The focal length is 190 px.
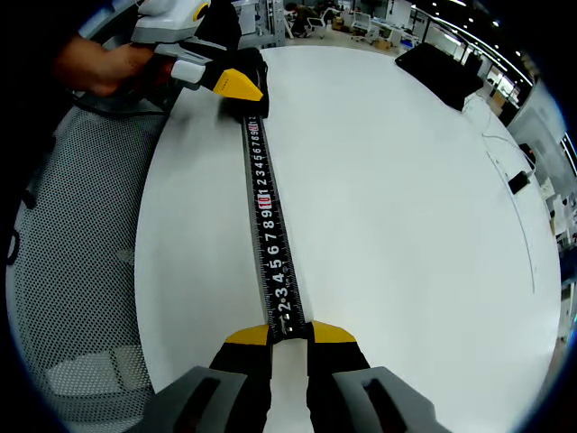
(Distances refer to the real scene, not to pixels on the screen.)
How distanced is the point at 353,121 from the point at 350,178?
9.2 cm

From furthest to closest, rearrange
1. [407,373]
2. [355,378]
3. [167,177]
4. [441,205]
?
[167,177] > [441,205] > [407,373] > [355,378]

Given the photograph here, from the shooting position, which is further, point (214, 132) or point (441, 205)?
point (214, 132)

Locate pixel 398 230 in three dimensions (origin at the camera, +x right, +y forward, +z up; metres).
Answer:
(0.096, 0.150, -0.001)

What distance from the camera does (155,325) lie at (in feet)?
0.410

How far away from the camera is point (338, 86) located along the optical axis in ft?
0.759

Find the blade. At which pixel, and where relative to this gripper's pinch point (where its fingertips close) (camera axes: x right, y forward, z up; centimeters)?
(268, 236), offset (-1.8, 0.1, 5.7)

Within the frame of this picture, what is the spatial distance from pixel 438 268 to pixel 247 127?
0.236 metres

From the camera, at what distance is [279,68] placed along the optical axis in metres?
0.259

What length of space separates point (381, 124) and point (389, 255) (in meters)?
0.168

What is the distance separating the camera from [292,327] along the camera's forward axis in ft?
0.338

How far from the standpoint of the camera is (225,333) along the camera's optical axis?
126 mm

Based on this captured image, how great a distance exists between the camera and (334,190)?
164 mm

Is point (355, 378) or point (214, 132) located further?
point (214, 132)

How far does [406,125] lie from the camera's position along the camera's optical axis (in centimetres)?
20.0

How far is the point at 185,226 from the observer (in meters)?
0.157

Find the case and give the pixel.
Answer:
(256,101)

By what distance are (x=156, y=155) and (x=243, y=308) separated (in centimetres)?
22.1

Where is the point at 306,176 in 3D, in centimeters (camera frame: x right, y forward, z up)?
(1.6, 17.1, 4.9)
